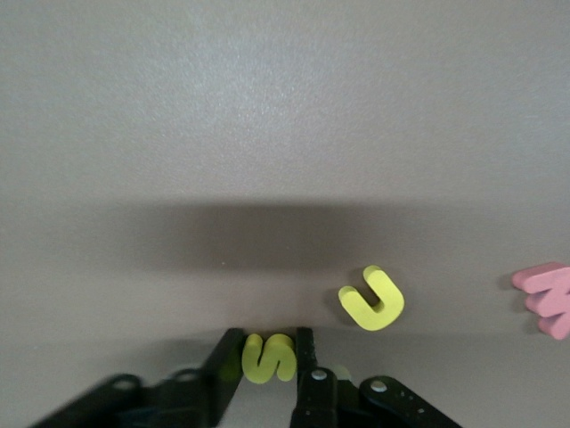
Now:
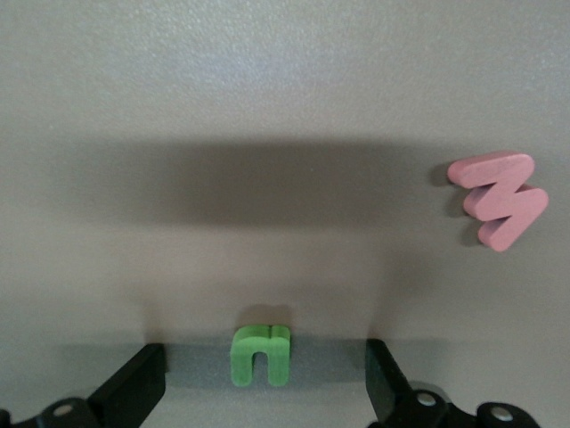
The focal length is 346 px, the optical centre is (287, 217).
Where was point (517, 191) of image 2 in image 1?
[567, 293]
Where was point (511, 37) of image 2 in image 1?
[550, 185]
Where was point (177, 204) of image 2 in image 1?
[307, 312]
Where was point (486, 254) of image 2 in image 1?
[546, 340]
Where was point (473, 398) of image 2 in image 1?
out of view
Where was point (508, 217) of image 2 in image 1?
[563, 313]
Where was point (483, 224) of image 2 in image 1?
[543, 318]
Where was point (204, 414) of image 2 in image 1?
out of view
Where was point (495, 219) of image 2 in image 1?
[553, 315]
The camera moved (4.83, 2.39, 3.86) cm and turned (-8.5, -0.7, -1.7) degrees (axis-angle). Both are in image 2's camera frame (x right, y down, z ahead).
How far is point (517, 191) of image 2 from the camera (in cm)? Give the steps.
Same point in image 1: (567, 293)
Lens distortion: small
Without the rotation = (567, 293) rotated by (8.5, 0.7, 1.7) degrees = (566, 249)
Disparity in y = 249 - 191 = 58 px
Pixels from centre = 249 - 217 = 32 px
Depth = (focal length * move down - pixels from centre * move ahead) / disparity = (346 * 2.39 - 32 * 3.86) / 58 = (826.94 - 123.52) / 58 = 703.42 / 58 = 12.1 cm
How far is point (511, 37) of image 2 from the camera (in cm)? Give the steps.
Same point in image 1: (550, 185)
Lens distortion: small
Without the rotation = (550, 185) rotated by (8.5, 0.7, 1.7) degrees = (565, 140)
Disparity in y = 140 - 37 = 103 px
Pixels from centre = 140 - 217 = -77 px
Depth = (focal length * move down - pixels from centre * move ahead) / disparity = (346 * 2.39 - (-77) * 3.86) / 103 = (826.94 - (-297.22)) / 103 = 1124.16 / 103 = 10.9 cm
